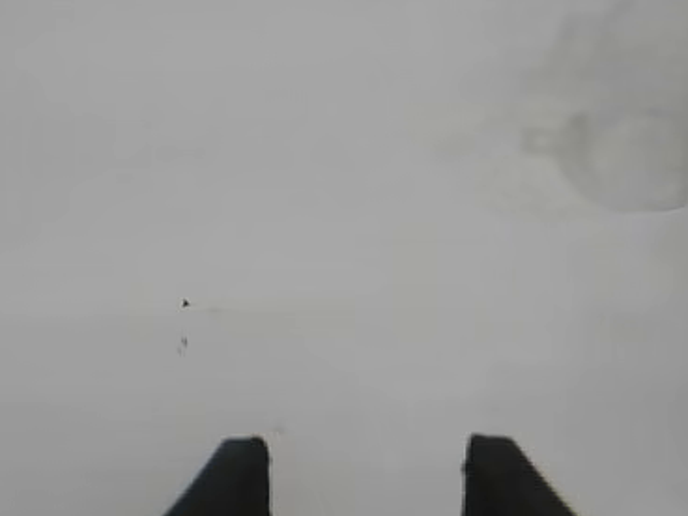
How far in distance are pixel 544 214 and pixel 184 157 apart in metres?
0.141

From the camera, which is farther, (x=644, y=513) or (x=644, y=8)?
(x=644, y=8)

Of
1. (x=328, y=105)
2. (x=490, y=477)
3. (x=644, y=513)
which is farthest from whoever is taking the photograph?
(x=328, y=105)

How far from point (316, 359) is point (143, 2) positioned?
0.669ft

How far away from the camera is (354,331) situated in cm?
33.0

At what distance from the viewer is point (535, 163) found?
14.61 inches

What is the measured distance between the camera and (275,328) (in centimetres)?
33.3

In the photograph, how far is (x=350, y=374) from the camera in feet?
1.051

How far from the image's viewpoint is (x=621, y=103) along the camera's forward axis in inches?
15.23

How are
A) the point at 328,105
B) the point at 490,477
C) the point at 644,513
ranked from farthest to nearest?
the point at 328,105 → the point at 644,513 → the point at 490,477

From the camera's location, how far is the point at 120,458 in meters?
0.307

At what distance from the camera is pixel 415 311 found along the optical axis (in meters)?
0.334

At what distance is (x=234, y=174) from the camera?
0.376 metres

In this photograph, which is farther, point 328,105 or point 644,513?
point 328,105

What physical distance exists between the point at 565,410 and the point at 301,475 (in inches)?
3.42

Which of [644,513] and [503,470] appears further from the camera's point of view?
[644,513]

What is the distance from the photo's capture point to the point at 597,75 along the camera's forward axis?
39.7cm

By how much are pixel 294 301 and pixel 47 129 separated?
0.134 metres

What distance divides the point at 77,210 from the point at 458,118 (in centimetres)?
15.2

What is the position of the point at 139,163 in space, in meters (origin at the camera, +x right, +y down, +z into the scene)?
(-0.080, -0.037, 0.382)

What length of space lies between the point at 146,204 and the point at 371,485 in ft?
0.467

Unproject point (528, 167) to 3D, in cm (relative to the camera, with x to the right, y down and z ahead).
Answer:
(7.1, -3.5, 37.0)

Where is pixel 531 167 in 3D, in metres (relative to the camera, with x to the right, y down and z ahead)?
(0.072, -0.035, 0.370)
